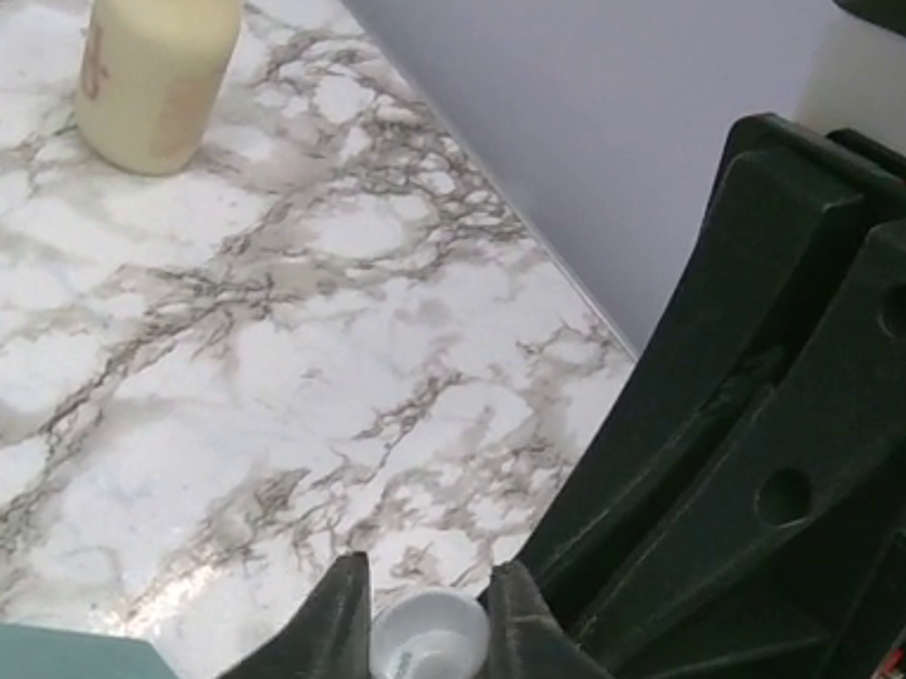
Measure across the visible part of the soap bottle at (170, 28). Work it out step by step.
Real size ≈ 7.7 cm
Edges: (94, 13), (238, 42)
Size in pixels = √((238 - 94)² + (42 - 13)²) = 147 px
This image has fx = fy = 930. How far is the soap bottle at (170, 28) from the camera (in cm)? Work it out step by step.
Distance = focal length · real size / size in pixels = 930 · 7.7 / 147 = 48.7 cm
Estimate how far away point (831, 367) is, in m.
0.141
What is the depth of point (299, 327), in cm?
59.8
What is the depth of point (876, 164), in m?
0.154
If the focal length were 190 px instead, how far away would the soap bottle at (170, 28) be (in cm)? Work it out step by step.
Distance = focal length · real size / size in pixels = 190 · 7.7 / 147 = 10.0 cm
